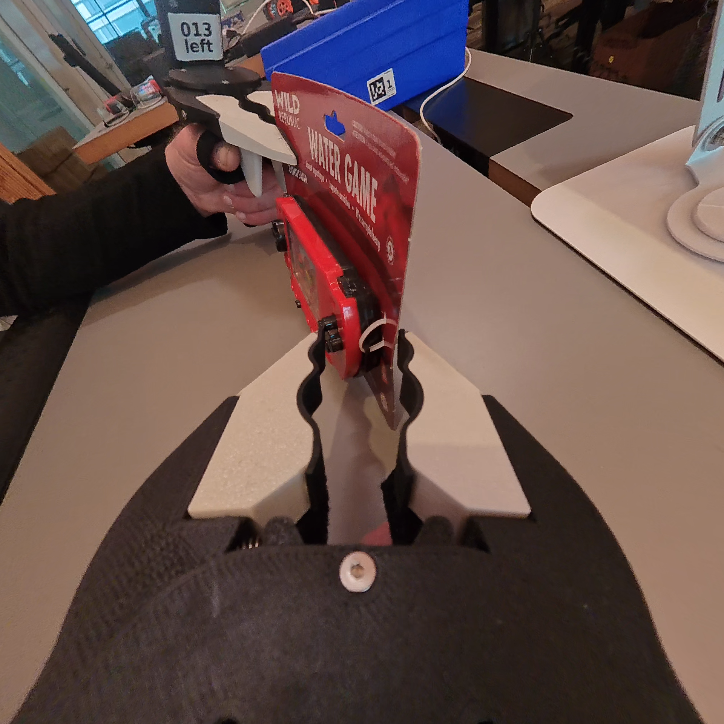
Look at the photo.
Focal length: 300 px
Q1. What's the z-distance of the spot at (18, 360) from the camera?
A1. The camera is 33.6 centimeters from the spot at (18, 360).

Q2. Which of these two is further from the camera: the spot at (585, 24), the spot at (125, 118)?
A2. The spot at (585, 24) is deeper.

Q3. Give the depth of the spot at (342, 391) relative to the camera.
A3. Approximately 21.4 centimeters.

Q4. If I'm looking through this camera, how far away is the spot at (583, 534)?
A4. The spot at (583, 534) sits about 5.9 centimeters away.

